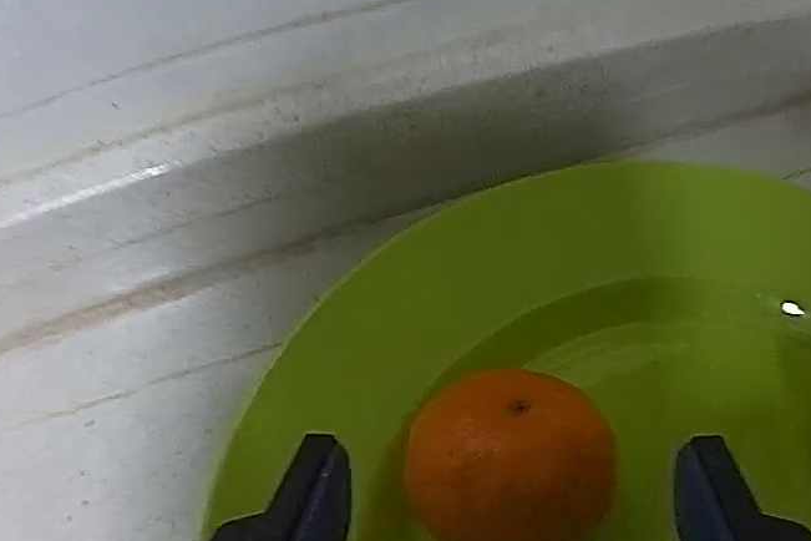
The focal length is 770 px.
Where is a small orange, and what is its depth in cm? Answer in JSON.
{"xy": [510, 460], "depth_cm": 14.0}
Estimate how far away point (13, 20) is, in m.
0.136
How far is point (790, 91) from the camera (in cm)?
25.9
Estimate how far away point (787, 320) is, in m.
0.198
